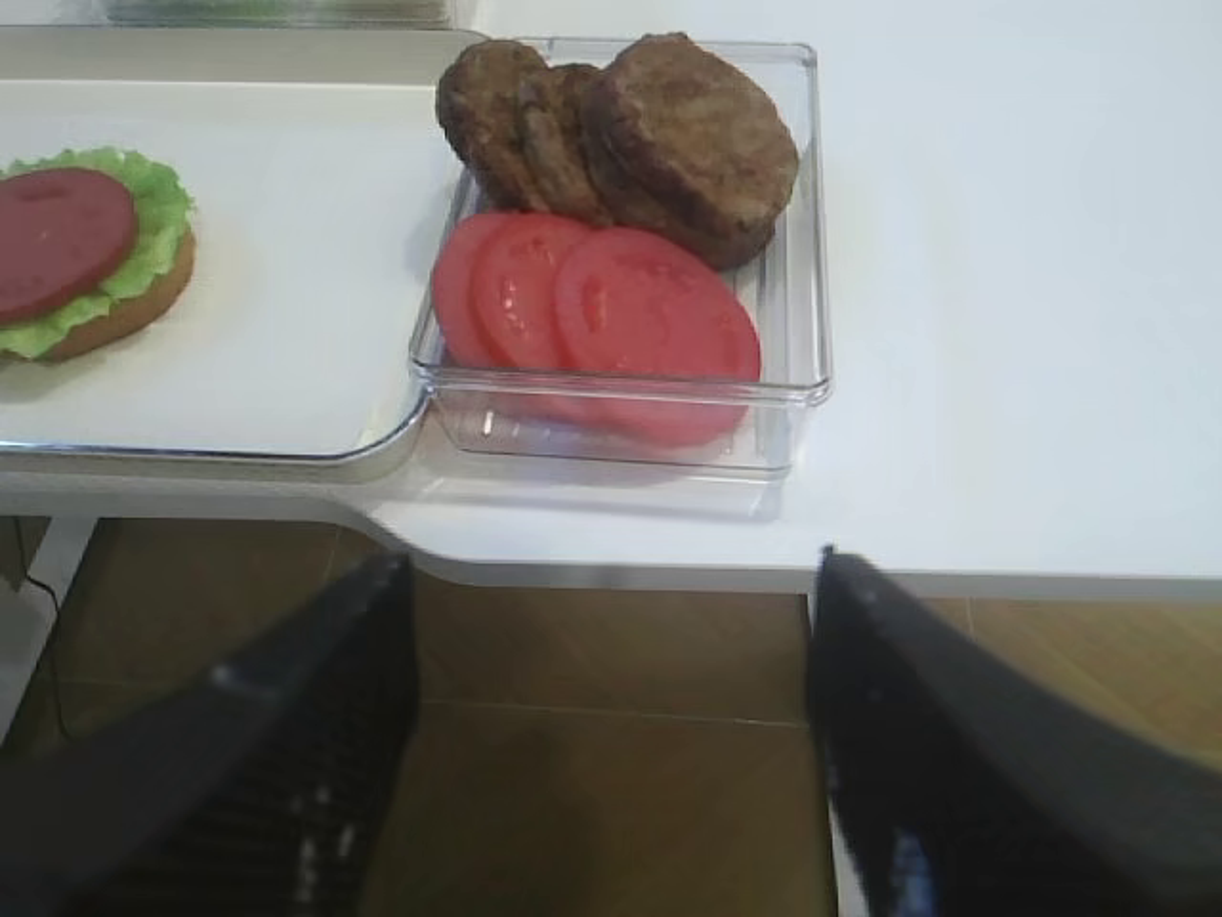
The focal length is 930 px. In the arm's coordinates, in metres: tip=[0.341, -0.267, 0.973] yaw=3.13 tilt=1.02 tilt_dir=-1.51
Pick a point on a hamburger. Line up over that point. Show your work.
Hamburger: at (75, 258)
Where the gripper would land: (673, 874)
Offset right in the picture ≈ -0.209 m
Offset up in the picture ≈ 0.203 m
Picture right, in the arm's axes = (cos(yaw), sin(yaw)) = (cos(3.13), sin(3.13)) = (-1.000, 0.012)
Picture up, in the arm's axes = (-sin(yaw), cos(yaw)) = (-0.012, -1.000)
Move = offset right × picture right + offset up × picture up = -0.209 × (-1.000, 0.012) + 0.203 × (-0.012, -1.000) = (0.207, -0.206) m
New position = tip + move = (0.341, -0.267) + (0.207, -0.206) = (0.548, -0.473) m
Distance to move = √(0.207² + (-0.206)²) = 0.292 m
Already lined up (within 0.02 m)? 0.292 ≥ 0.02, so no
